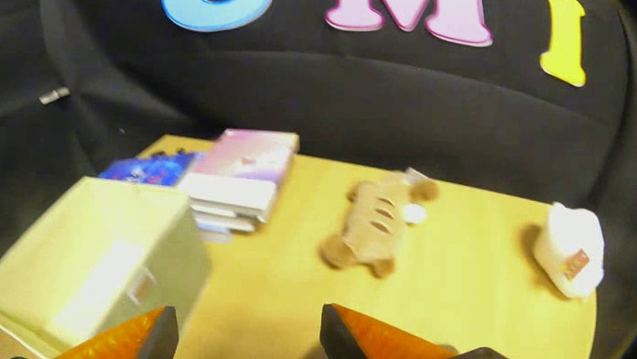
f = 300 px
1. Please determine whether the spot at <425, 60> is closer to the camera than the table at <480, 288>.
nope
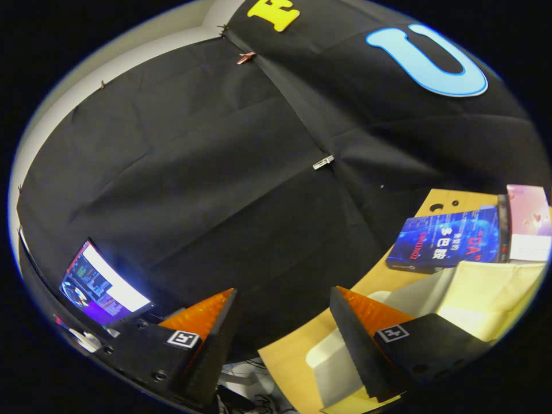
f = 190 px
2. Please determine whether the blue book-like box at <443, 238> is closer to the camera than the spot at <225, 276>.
yep
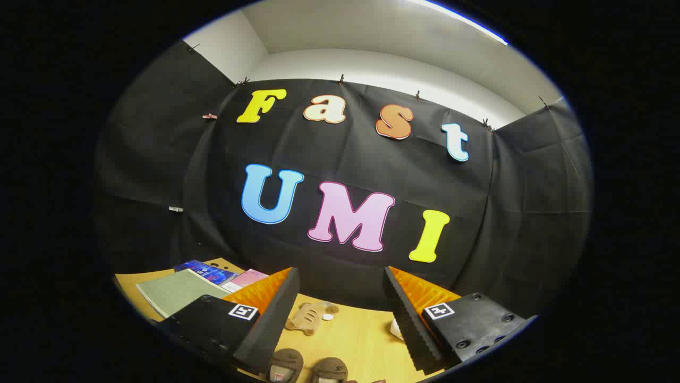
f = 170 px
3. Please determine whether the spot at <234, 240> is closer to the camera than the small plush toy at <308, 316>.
nope
